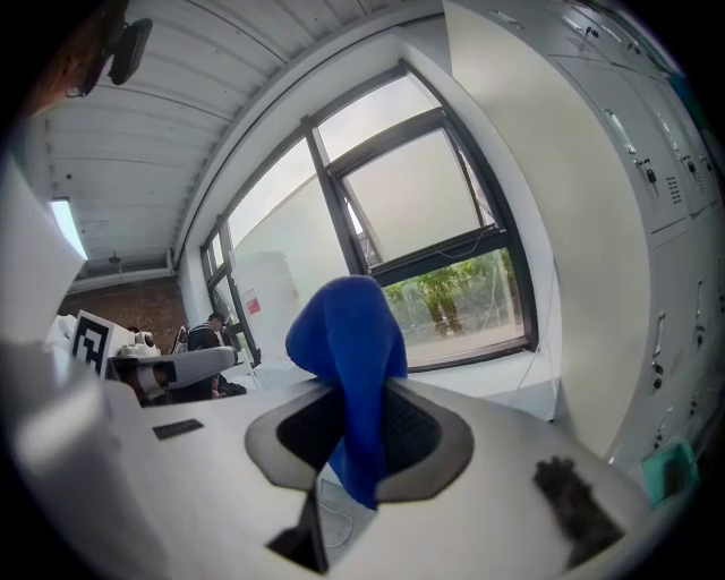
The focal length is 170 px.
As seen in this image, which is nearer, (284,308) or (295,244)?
(284,308)

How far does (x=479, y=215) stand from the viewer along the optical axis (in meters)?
0.943

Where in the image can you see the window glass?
(459, 289)

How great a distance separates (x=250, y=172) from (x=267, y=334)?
1782 mm

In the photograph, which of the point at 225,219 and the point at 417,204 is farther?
the point at 225,219

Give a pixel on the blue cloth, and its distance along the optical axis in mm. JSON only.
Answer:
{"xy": [346, 364], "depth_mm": 90}

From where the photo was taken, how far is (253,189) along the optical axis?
57.52 inches

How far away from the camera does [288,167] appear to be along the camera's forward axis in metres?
1.256

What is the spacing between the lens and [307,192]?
1.208 m

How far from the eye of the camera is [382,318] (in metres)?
0.098

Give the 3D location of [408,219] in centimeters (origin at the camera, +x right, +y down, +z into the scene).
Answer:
(30.8, -48.9, 111.3)

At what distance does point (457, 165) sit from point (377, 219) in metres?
0.655

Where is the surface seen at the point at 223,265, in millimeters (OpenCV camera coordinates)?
(-1738, -299, 1763)

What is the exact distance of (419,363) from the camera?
1.072 metres

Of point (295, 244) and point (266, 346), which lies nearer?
point (266, 346)

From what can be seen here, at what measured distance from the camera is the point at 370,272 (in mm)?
1039

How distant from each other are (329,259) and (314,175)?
27.56 inches

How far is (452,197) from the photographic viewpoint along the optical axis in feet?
3.190

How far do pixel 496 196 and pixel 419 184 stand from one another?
1.646 ft
